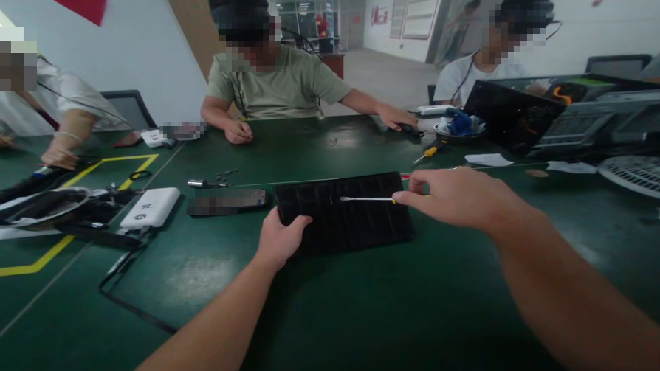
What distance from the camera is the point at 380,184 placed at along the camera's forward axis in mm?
424

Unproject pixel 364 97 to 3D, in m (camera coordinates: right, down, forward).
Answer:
(0.141, -0.464, 1.001)

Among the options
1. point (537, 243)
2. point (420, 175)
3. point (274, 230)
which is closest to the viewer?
point (537, 243)

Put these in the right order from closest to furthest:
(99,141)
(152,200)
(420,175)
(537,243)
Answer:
1. (537,243)
2. (420,175)
3. (152,200)
4. (99,141)

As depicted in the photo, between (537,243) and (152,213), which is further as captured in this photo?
(152,213)

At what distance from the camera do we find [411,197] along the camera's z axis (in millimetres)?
288

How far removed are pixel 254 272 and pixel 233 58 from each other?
1.28 meters

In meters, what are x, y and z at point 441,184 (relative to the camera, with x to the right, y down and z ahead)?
(0.123, -0.001, 0.253)

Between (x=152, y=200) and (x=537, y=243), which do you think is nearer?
(x=537, y=243)

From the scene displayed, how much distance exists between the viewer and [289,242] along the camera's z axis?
33.2cm

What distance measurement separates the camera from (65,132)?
847 mm

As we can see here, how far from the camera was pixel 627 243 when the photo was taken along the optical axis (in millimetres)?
397

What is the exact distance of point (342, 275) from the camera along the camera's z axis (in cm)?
33.7

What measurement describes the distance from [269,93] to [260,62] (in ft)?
0.50

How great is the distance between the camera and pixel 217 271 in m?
0.36

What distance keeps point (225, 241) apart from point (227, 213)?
9.8cm

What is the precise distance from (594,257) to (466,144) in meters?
0.55

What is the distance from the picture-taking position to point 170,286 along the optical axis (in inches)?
13.18

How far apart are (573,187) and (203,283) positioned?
86.4cm

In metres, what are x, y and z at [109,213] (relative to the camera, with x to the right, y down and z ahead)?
(-0.508, 0.086, 0.527)

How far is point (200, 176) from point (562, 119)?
100.1 centimetres

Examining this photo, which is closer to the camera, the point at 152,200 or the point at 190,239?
the point at 190,239

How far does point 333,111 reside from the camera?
1.18 metres
